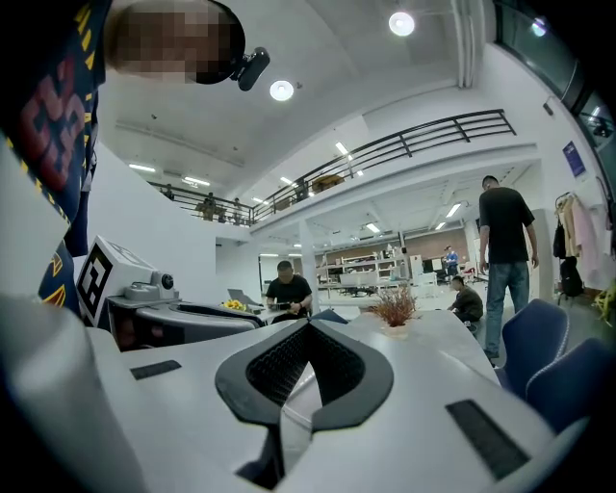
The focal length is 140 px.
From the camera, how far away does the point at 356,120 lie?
321.6 centimetres

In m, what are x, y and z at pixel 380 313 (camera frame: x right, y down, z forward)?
(0.311, 0.281, 0.564)

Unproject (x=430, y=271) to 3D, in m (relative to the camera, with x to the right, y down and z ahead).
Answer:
(4.027, 0.740, 3.962)

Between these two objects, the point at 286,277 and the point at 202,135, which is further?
the point at 202,135

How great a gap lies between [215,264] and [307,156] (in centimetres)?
451.3

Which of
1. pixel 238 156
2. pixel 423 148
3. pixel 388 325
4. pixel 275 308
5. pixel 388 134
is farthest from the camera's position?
pixel 238 156

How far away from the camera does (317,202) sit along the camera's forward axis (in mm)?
3095

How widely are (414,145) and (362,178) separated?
1.307 m

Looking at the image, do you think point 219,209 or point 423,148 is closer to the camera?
point 423,148

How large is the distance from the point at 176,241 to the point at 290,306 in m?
2.172

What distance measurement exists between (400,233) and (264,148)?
482.2 cm

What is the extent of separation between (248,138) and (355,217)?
4.263m

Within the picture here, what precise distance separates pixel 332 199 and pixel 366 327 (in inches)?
104.15

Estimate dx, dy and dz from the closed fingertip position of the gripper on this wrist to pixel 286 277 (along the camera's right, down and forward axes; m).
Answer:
(-0.245, 0.270, 1.477)

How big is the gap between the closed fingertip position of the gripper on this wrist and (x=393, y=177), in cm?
290.5

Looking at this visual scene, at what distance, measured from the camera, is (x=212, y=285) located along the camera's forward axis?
2355 mm

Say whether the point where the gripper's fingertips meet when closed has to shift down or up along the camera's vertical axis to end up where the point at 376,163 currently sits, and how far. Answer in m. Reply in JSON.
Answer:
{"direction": "up", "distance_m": 1.788}

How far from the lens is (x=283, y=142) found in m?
3.910

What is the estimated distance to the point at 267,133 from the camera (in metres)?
3.794

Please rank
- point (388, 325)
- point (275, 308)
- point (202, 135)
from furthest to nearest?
point (202, 135)
point (275, 308)
point (388, 325)

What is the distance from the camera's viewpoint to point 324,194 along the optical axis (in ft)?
9.662

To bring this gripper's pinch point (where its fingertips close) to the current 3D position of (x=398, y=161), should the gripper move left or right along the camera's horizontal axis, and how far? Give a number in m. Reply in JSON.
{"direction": "right", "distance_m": 1.581}

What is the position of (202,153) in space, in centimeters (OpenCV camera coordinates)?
(-381.5, -341.5, 396.9)

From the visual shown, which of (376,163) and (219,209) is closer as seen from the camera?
(376,163)

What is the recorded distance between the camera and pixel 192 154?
389.9 centimetres

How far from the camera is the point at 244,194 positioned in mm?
6353

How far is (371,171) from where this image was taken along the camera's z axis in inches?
93.89
